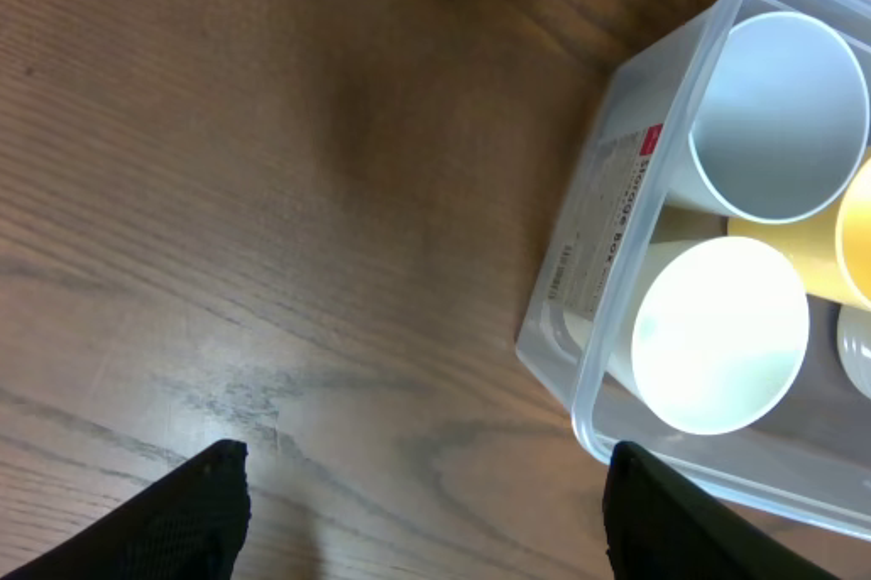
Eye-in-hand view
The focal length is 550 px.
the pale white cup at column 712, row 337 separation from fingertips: 17 cm
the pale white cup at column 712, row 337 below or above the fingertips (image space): Above
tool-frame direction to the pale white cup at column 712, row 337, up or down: Down
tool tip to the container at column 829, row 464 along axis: 18 cm
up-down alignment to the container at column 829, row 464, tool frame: 17 cm down
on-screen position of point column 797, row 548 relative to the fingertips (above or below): Below
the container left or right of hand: Right
